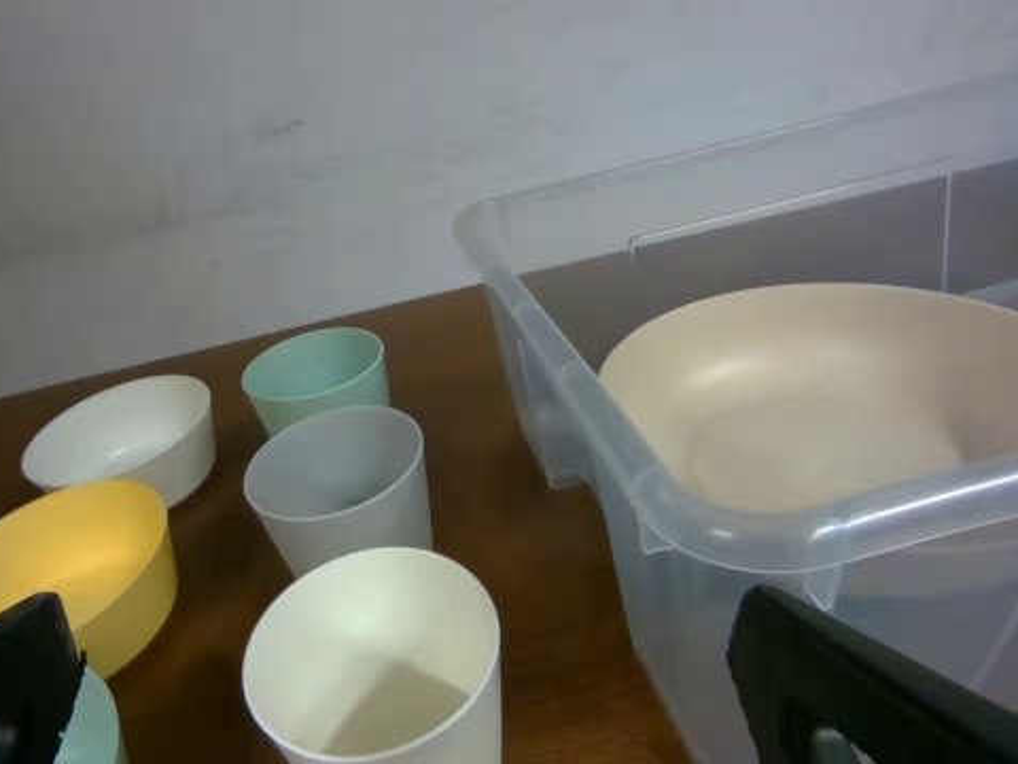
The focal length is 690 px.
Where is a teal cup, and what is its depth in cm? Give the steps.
Location: (317, 372)
Opposite edges: (249, 395), (382, 359)
Size in pixels = sqrt((382 - 249)^2 + (395 - 359)^2) = 138 px
Physical size ≈ 7.5 cm
Distance from the camera = focal length * physical size / size in pixels = 690 * 7.5 / 138 = 37.5 cm
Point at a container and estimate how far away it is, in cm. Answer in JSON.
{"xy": [921, 192], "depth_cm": 39.3}
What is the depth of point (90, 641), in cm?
29.8
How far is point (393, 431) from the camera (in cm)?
31.0
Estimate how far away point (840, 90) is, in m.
0.58
